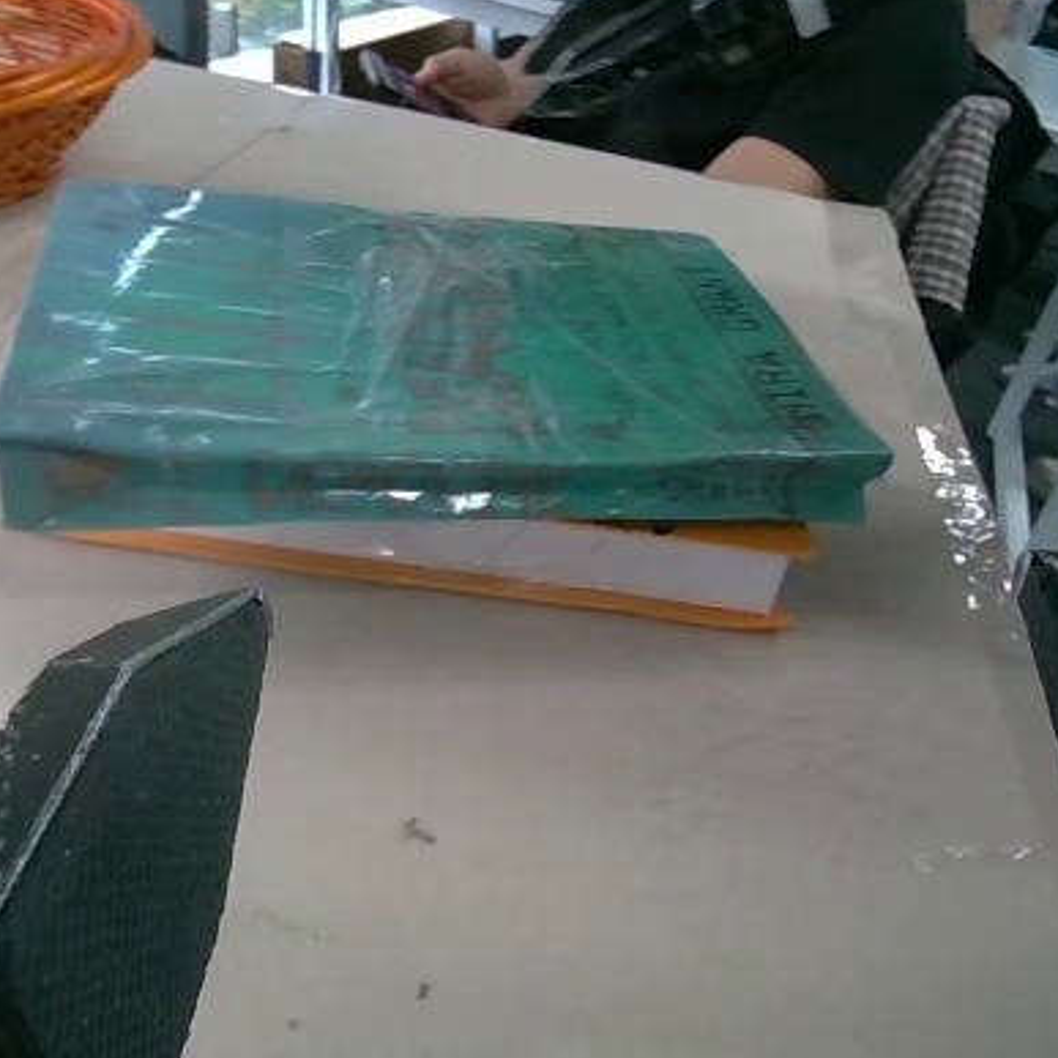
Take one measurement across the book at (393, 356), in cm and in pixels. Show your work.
Physical size ≈ 22.5 cm
Edges: (9, 356), (807, 356)
Apparent size = 807 − 9 = 798 px
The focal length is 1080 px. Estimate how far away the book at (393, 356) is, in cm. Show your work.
Distance = focal length × physical size / apparent size = 1080 × 22.5 / 798 = 30.5 cm
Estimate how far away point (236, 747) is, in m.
0.095
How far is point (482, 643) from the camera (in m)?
0.260
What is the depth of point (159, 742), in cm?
7.7
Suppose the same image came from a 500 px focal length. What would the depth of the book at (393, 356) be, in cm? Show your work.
Distance = focal length × physical size / apparent size = 500 × 22.5 / 798 = 14.1 cm
